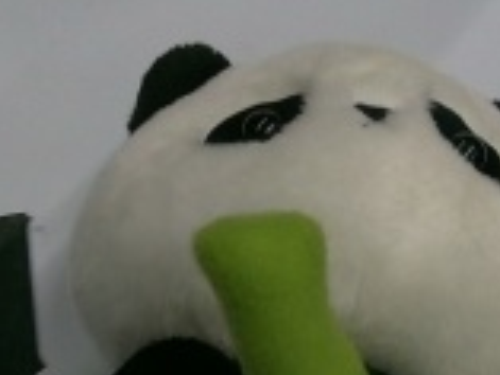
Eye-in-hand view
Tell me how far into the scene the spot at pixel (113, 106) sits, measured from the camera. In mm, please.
288
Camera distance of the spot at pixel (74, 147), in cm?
27.9
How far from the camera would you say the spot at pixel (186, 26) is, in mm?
306
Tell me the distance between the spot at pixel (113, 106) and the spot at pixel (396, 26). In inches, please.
5.0
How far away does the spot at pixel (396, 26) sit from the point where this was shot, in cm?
30.7
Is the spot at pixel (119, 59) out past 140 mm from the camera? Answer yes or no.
Yes
